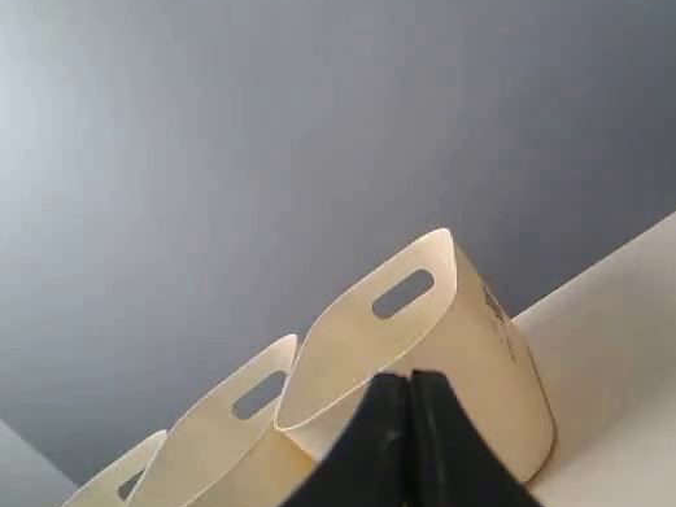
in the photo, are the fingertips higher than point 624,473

Yes

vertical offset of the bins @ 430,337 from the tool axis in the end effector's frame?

13.1 cm down

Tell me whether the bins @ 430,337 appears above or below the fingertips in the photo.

Above

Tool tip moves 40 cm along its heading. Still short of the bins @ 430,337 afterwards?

No

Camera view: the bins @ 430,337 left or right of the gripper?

Right

